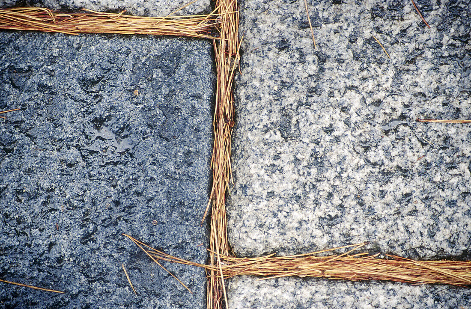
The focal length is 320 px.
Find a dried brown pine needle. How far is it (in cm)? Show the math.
Location: (156, 261)
Edge pixels: (122, 233), (192, 292)
Span in the image = sqrt((192 - 122)**2 + (292 - 233)**2) = 92 px
Actual span ~ 8.5 cm
Depth = focal length * actual span / span in the image = 320 * 8.5 / 92 = 29.6 cm
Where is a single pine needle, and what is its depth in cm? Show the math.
Location: (128, 278)
Edge pixels: (121, 262), (135, 294)
Span in the image = sqrt((135 - 121)**2 + (294 - 262)**2) = 35 px
Actual span ~ 3.2 cm
Depth = focal length * actual span / span in the image = 320 * 3.2 / 35 = 29.3 cm
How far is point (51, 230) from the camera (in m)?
0.304
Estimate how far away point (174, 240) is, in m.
0.305
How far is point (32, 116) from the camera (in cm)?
31.1
